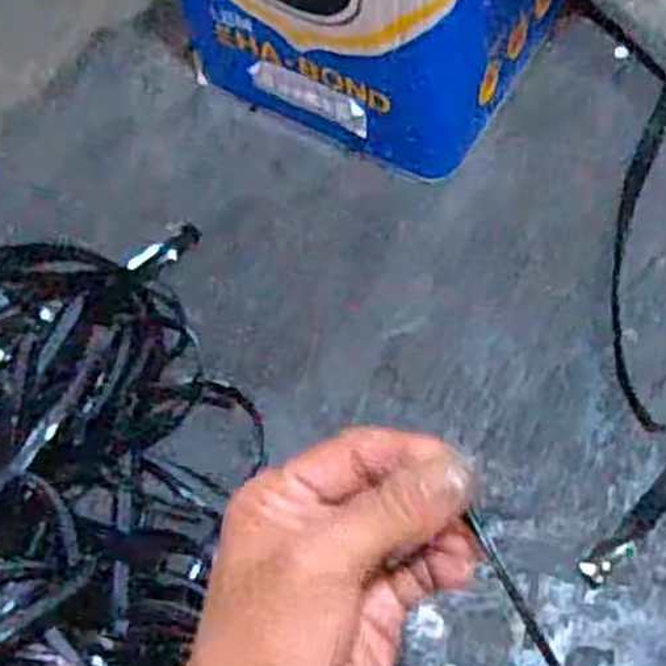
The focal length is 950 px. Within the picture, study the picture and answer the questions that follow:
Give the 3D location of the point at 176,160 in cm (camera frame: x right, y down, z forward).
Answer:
(-12.0, -13.4, 74.4)

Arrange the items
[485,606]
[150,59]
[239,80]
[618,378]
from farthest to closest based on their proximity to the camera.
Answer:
[150,59], [239,80], [618,378], [485,606]

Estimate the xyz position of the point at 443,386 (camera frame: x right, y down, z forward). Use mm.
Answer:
(76, 37, 648)

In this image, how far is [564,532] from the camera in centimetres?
59.9

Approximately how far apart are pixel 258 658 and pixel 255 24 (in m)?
0.490

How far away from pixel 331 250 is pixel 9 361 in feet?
0.750

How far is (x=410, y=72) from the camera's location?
65.0 centimetres

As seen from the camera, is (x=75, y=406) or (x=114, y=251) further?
(x=114, y=251)

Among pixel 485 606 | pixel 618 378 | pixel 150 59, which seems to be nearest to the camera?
pixel 485 606

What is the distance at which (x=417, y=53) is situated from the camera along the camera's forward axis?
0.642m

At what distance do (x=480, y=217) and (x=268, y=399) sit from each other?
0.683 feet

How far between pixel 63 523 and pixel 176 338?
0.143 m

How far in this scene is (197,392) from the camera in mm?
630

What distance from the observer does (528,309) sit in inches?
26.36

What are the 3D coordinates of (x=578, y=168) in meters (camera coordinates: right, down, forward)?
(0.186, -0.125, 0.703)

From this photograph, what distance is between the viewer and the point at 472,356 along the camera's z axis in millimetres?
658

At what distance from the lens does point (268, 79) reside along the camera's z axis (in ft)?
2.296

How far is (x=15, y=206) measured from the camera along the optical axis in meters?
0.730

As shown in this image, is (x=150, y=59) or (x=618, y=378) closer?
(x=618, y=378)

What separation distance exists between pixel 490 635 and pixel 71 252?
389 mm

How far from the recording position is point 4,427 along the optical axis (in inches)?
22.92

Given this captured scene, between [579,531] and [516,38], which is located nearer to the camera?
[579,531]

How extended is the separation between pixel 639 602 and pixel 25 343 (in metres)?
0.416
